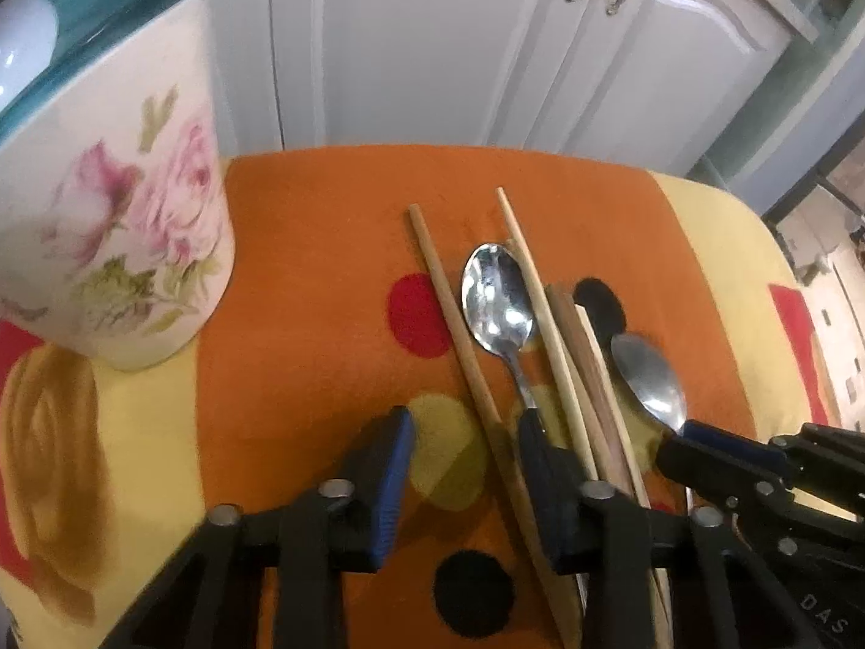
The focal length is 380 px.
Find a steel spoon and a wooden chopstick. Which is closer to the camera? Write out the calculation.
Steel spoon: pixel (498, 309), depth ≈ 14.0 cm
Wooden chopstick: pixel (559, 588), depth ≈ 11.0 cm
Comparison: 11.0 < 14.0
Closer: wooden chopstick
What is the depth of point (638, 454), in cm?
14.0
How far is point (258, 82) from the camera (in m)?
0.419
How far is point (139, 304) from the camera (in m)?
0.082
